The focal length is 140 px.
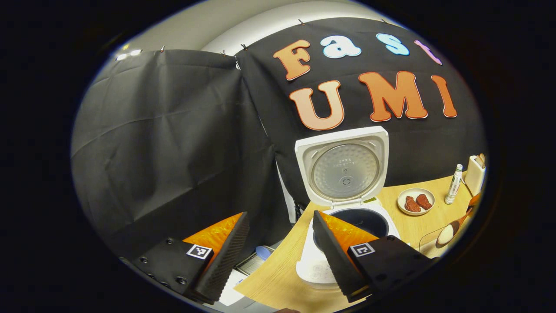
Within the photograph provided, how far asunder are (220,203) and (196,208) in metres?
0.149

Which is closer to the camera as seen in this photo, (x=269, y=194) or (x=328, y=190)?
(x=328, y=190)

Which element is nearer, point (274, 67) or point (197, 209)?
point (197, 209)

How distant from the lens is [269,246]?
1.100 meters

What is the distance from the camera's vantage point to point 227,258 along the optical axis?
0.067 m

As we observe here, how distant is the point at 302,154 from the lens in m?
0.346

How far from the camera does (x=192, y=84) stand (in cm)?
63.0

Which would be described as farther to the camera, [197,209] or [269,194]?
[269,194]

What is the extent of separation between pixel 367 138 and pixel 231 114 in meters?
0.805

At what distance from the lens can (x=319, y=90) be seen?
0.724m

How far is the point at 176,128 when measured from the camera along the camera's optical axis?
0.531m

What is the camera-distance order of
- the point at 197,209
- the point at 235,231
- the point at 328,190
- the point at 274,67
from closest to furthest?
the point at 235,231
the point at 328,190
the point at 197,209
the point at 274,67

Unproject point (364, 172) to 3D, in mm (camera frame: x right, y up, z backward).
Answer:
(235, -45, -323)

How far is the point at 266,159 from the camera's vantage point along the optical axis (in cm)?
103.8

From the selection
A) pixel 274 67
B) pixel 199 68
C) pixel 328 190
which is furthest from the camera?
pixel 274 67

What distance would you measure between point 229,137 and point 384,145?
0.772 meters

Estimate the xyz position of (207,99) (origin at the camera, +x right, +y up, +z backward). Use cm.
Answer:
(-42.7, 41.1, -70.8)

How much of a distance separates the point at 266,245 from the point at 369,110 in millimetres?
1420

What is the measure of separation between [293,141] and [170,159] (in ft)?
2.631

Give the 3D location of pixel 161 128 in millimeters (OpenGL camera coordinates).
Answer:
(-539, 160, -470)

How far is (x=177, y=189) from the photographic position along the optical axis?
1.599 ft

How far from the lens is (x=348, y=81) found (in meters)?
0.588

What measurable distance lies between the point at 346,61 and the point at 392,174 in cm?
76.5
